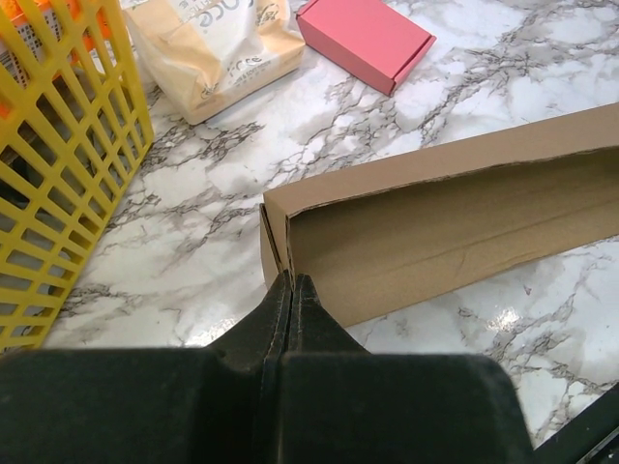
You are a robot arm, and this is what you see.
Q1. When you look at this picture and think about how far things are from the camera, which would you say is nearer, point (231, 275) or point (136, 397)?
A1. point (136, 397)

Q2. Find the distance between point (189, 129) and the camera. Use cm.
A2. 36.9

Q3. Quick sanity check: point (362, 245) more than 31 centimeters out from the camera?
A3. No.

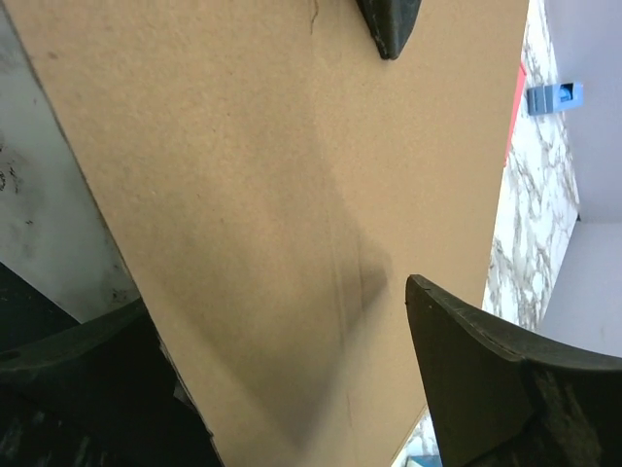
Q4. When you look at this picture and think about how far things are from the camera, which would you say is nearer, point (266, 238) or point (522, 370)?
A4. point (522, 370)

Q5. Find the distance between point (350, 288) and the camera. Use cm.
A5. 13.6

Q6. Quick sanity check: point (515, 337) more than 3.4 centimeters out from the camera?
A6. Yes.

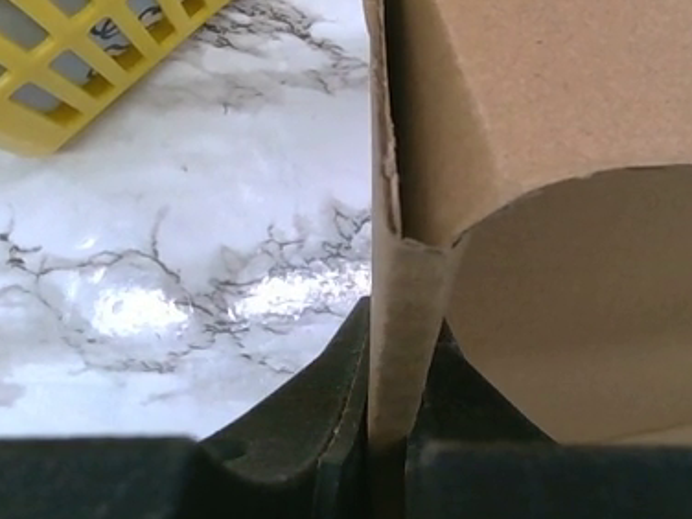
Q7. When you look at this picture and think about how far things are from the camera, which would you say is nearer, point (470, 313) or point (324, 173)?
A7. point (470, 313)

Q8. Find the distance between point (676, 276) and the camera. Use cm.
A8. 16.5

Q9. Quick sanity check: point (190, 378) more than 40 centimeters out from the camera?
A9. No.

